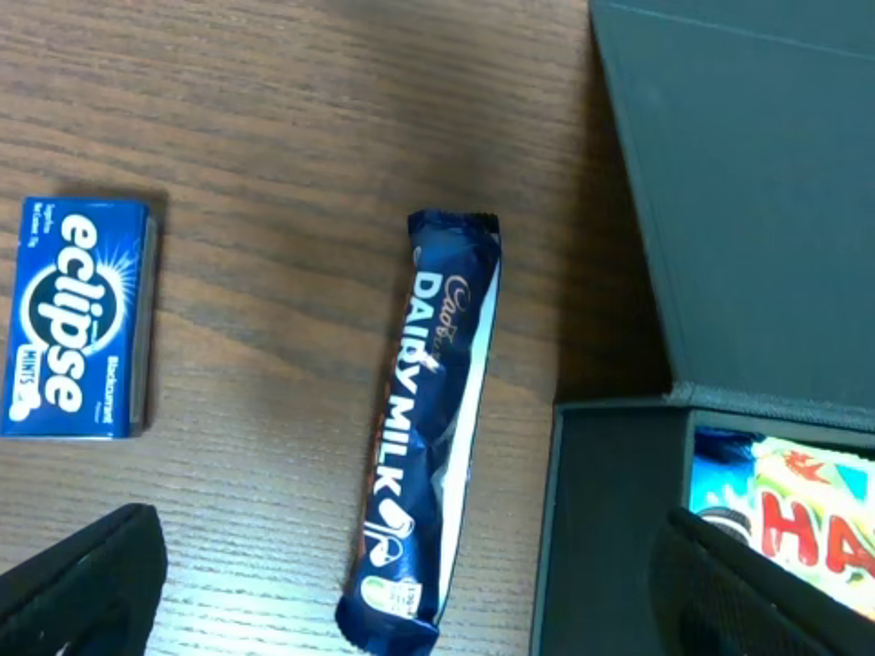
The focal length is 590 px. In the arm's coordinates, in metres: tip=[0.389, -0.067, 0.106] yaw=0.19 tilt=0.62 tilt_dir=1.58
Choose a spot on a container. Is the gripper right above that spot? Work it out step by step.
Container: pixel (606, 529)
Going straight down, the gripper lands at: (355, 474)
Offset right in the image ~ 0.072 m
Offset up in the image ~ -0.013 m
Image right, in the arm's axes = (cos(yaw), sin(yaw)) = (cos(0.19), sin(0.19)) = (0.982, 0.189)
Image up, in the arm's axes = (-sin(yaw), cos(yaw)) = (-0.189, 0.982)
Move = offset right * image right + offset up * image up = 0.072 * (0.982, 0.189) + (-0.013) * (-0.189, 0.982) = (0.073, 0.001) m
New position = tip + move = (0.389, -0.067) + (0.073, 0.001) = (0.462, -0.066) m
Length of the move = sqrt(0.073**2 + 0.001**2) = 0.073 m
Lined up (within 0.02 m)? 0.073 >= 0.02, so no
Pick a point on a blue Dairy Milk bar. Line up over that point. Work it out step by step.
Blue Dairy Milk bar: pixel (431, 429)
Going straight down, the gripper lands at: (355, 474)
Offset right in the image ~ 0.022 m
Offset up in the image ~ 0.016 m
Image right, in the arm's axes = (cos(yaw), sin(yaw)) = (cos(0.19), sin(0.19)) = (0.982, 0.189)
Image up, in the arm's axes = (-sin(yaw), cos(yaw)) = (-0.189, 0.982)
Move = offset right * image right + offset up * image up = 0.022 * (0.982, 0.189) + 0.016 * (-0.189, 0.982) = (0.019, 0.020) m
New position = tip + move = (0.389, -0.067) + (0.019, 0.020) = (0.408, -0.047) m
Length of the move = sqrt(0.019**2 + 0.020**2) = 0.028 m
Already lined up (within 0.02 m)? 0.028 >= 0.02, so no
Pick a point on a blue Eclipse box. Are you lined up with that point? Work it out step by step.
Blue Eclipse box: pixel (82, 317)
Going straight down, the gripper lands at: (355, 474)
Offset right in the image ~ -0.087 m
Offset up in the image ~ 0.049 m
Image right, in the arm's axes = (cos(yaw), sin(yaw)) = (cos(0.19), sin(0.19)) = (0.982, 0.189)
Image up, in the arm's axes = (-sin(yaw), cos(yaw)) = (-0.189, 0.982)
Move = offset right * image right + offset up * image up = -0.087 * (0.982, 0.189) + 0.049 * (-0.189, 0.982) = (-0.095, 0.032) m
New position = tip + move = (0.389, -0.067) + (-0.095, 0.032) = (0.294, -0.035) m
Length of the move = sqrt((-0.095)**2 + 0.032**2) = 0.100 m
Lined up (within 0.02 m)? 0.100 >= 0.02, so no
